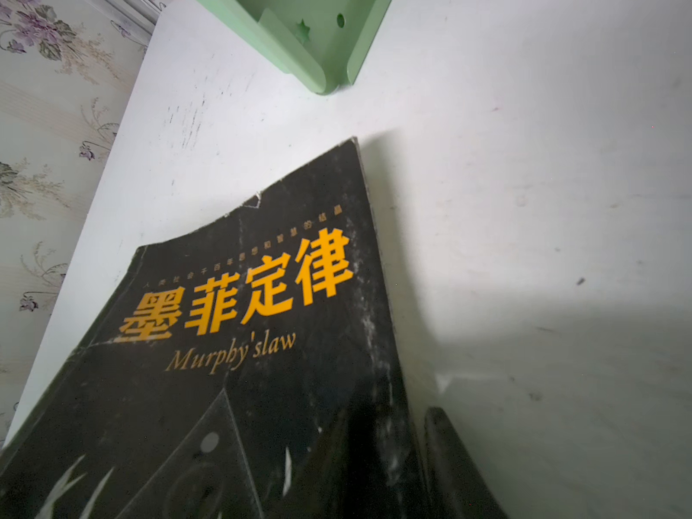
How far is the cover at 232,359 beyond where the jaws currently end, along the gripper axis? 0.040 m
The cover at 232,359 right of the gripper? Nope
